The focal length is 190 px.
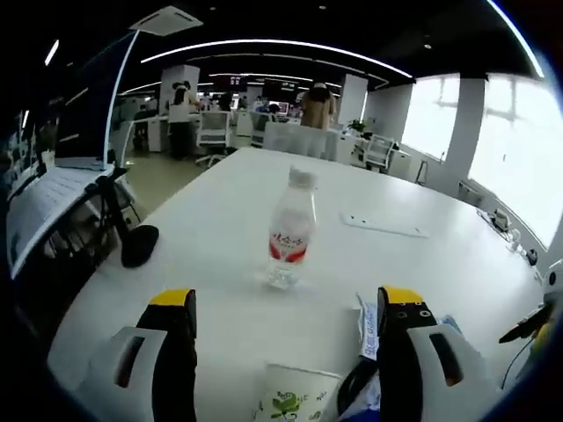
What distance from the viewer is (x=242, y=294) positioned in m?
0.24

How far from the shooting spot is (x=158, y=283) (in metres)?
0.21

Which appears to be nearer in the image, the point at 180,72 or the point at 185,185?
the point at 185,185

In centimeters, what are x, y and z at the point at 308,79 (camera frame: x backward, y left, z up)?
(-442.1, -61.4, 375.5)

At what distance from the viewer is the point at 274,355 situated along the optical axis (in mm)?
167

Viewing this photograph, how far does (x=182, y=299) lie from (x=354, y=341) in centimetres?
22.2

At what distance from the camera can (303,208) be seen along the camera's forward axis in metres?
0.20

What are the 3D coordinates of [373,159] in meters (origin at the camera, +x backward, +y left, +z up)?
(-2.930, -1.510, 0.867)

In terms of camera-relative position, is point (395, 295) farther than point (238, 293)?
No

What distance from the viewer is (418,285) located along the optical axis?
280mm

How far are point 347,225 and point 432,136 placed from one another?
360.9cm

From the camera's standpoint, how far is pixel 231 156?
2.592 ft

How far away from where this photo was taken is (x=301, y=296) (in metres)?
0.25

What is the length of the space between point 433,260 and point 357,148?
10.237 ft

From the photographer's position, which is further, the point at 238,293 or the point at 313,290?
the point at 313,290

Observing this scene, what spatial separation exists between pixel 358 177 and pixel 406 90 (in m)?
4.51

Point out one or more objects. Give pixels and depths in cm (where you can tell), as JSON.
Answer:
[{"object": "flat cable cover", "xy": [383, 226]}, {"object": "clear plastic bottle", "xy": [290, 228]}, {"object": "paper cup", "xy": [295, 400]}, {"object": "white table", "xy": [230, 203], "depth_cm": 44.3}]

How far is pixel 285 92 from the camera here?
9.234ft
